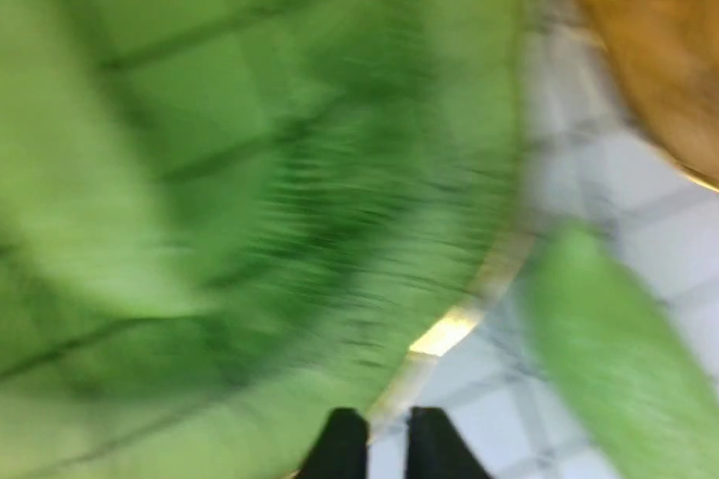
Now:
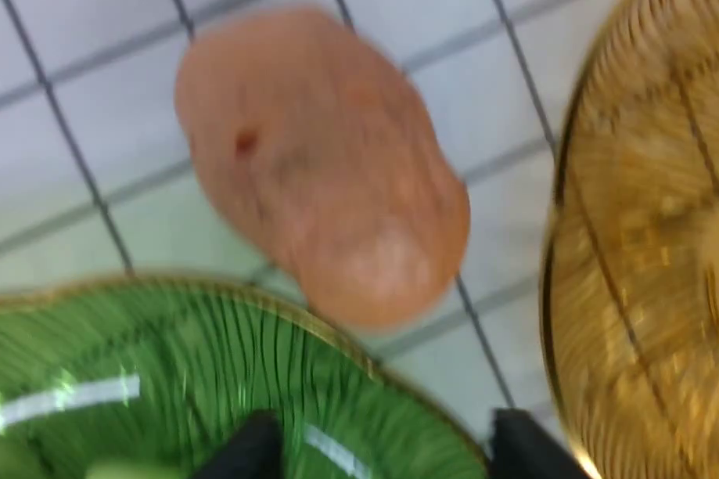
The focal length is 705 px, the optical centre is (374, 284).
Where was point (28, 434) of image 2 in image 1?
out of view
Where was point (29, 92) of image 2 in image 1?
out of view
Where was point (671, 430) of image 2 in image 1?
out of view
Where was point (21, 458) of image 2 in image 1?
out of view
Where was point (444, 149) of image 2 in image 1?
out of view
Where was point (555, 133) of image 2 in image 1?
out of view
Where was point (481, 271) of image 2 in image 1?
out of view
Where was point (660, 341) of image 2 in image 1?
out of view
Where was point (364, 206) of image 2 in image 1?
out of view
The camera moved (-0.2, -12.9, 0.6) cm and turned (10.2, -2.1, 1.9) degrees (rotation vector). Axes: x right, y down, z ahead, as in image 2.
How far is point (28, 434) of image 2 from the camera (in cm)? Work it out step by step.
In image 1: out of view, so can't triangulate
Depth ≈ 21.0 cm
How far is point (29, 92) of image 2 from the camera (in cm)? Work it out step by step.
In image 1: out of view, so can't triangulate
Depth ≈ 20.9 cm
